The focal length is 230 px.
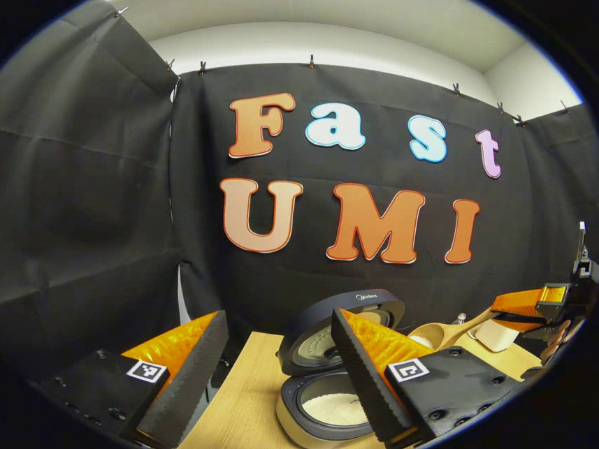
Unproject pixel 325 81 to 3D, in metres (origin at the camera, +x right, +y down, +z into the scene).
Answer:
(0.137, -0.716, 0.800)

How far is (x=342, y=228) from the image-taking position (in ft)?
2.60

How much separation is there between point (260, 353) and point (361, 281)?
48.2 centimetres

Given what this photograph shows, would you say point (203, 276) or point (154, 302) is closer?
point (154, 302)

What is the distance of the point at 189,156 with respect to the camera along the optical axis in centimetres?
86.2

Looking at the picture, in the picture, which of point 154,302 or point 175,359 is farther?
point 154,302

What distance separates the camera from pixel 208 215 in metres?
0.92

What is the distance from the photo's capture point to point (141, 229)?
2.253 feet

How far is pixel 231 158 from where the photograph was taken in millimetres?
856

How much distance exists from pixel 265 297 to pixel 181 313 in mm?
457

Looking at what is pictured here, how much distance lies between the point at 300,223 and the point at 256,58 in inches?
39.05

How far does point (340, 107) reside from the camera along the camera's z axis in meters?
0.78

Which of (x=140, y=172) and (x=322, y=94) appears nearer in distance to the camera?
(x=140, y=172)

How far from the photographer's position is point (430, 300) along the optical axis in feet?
2.61

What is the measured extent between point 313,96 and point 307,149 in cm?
28.9

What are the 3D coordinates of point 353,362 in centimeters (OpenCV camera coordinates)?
(3.2, 8.6, 9.9)

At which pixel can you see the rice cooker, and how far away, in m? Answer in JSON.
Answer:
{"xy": [328, 381], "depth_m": 0.368}

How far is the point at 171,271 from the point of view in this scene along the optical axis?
0.86 metres
